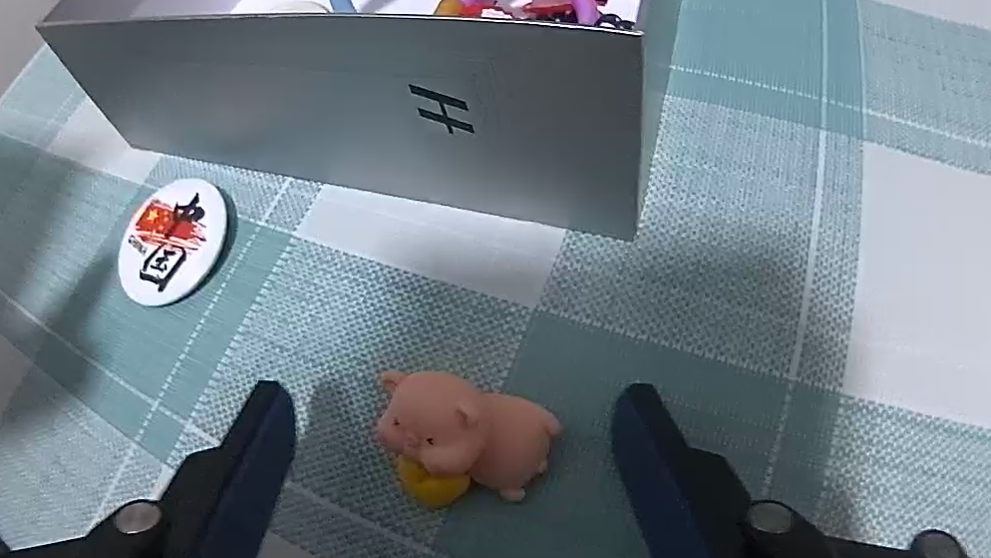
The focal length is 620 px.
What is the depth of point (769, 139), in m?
0.152
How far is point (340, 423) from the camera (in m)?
0.135
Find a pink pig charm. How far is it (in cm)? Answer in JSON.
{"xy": [470, 433], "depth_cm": 11.0}
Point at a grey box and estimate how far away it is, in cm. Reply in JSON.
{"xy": [402, 100], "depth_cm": 12.8}
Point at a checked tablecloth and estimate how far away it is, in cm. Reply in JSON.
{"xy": [888, 240], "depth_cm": 12.8}
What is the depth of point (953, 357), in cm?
10.9
